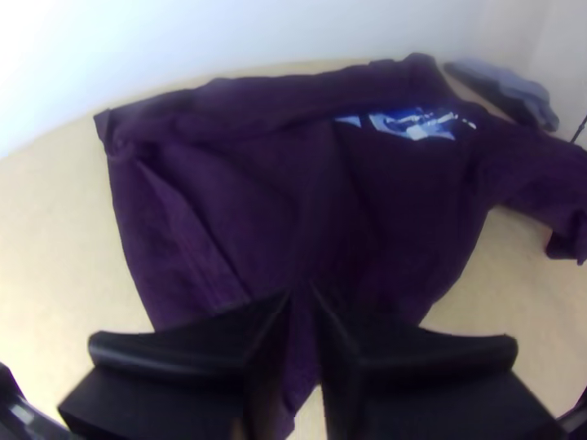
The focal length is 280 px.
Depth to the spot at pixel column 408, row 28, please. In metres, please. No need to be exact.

Estimated at 0.62 metres.

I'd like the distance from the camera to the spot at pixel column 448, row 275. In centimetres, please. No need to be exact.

The camera is 20 centimetres from the spot at pixel column 448, row 275.

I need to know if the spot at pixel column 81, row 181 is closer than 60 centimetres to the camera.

Yes

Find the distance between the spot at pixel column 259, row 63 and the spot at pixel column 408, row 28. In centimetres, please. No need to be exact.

I'd say 46 centimetres.

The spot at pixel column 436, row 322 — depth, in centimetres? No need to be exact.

18 centimetres.

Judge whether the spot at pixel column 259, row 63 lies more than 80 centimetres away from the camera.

No

